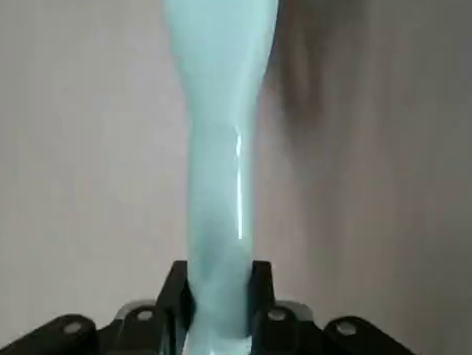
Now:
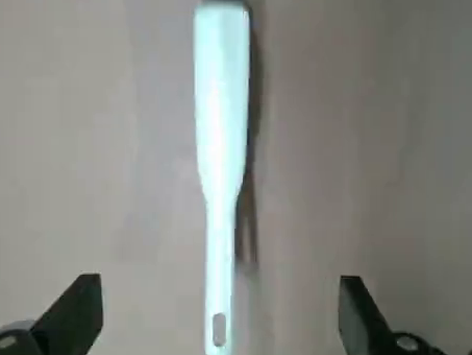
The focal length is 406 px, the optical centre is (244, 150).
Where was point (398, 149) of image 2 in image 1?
[276, 18]
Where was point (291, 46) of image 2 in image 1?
out of view
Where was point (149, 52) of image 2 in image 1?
out of view
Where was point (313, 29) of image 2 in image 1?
out of view
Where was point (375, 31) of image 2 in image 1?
out of view
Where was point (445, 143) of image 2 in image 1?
out of view
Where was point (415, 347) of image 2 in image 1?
on the gripper
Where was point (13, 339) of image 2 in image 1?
on the gripper
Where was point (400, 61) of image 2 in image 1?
out of view
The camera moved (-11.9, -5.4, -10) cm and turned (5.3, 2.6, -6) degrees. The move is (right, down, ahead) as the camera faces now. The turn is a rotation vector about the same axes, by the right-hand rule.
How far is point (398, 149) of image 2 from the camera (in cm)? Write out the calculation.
Same point in image 1: (276, 18)
Lens distortion: small
With the camera's turn undone = (276, 18) rotated by (-5.3, -2.6, 6) degrees = (268, 62)
Shift in x = 268 - 398 = -130 px
Pixels from centre = 268 - 244 = 24 px
Depth = (focal length * move right - pixels from centre * move ahead) / shift = (406 * (-11.9) - 24 * (-10)) / (-130) = (-4831.4 - (-240)) / (-130) = -4591.4 / (-130) = 35.3 cm
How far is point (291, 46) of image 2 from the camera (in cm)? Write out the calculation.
Same point in image 1: out of view, so can't triangulate
Depth ~ 33.0 cm
